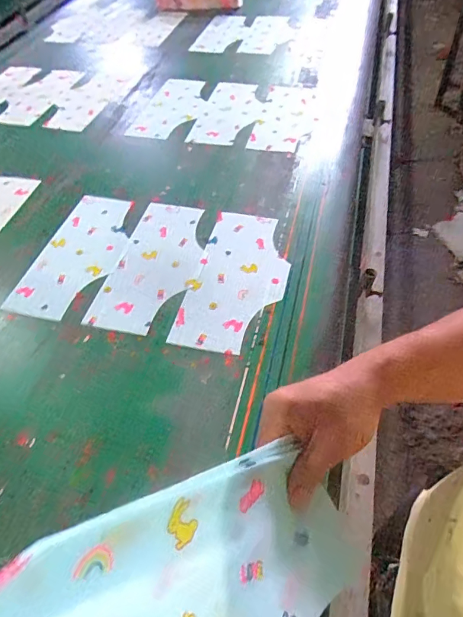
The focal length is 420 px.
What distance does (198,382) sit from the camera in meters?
0.609

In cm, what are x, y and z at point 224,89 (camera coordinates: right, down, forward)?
(-1.9, -60.0, 115.1)

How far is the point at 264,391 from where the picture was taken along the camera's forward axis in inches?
23.56

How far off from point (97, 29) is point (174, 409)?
61.50 inches

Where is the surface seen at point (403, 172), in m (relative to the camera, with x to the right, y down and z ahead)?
(1.062, -0.843, 2.592)

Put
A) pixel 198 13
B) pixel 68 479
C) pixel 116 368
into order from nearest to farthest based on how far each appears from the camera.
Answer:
pixel 68 479 < pixel 116 368 < pixel 198 13

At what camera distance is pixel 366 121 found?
3.364ft

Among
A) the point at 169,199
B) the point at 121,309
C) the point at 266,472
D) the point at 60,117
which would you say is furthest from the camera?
the point at 60,117

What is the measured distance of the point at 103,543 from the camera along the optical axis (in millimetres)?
228

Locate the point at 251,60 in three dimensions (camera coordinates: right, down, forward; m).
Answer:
(0.061, -0.757, 1.282)

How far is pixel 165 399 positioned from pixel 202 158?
2.035 ft

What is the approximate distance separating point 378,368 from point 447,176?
2.638m

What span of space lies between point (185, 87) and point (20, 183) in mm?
560

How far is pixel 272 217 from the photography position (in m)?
0.816

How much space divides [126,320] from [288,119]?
68.1 cm

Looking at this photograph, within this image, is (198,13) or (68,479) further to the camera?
(198,13)

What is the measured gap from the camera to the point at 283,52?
1.287 m

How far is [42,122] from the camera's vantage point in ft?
3.666

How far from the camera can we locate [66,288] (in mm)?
729

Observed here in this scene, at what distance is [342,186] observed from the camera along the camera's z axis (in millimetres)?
873

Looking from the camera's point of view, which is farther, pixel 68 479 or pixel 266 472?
pixel 68 479

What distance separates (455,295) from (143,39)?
1.738 meters

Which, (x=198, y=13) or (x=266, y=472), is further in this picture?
(x=198, y=13)
